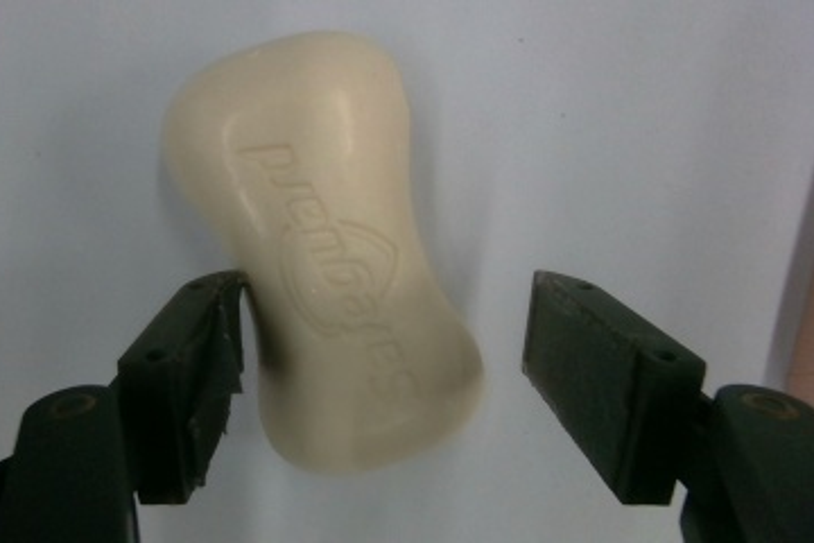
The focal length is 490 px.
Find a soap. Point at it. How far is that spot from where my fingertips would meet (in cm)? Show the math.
Where the fingertips would meet: pixel (377, 299), depth ~ 11.2 cm
Soap: pixel (288, 121), depth ~ 9.7 cm
Forward = object depth - fingertip depth = 9.7 - 11.2 = -1.5 cm
Right of the fingertips ~ -1.9 cm
Down from the fingertips ~ -3.6 cm
Distance = sqrt(forward**2 + right**2 + down**2) = sqrt((-1.5)**2 + (-1.9)**2 + (-3.6)**2) = 4.3 cm
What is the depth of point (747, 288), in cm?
13.5
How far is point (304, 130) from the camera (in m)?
0.10
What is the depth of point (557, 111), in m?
0.12
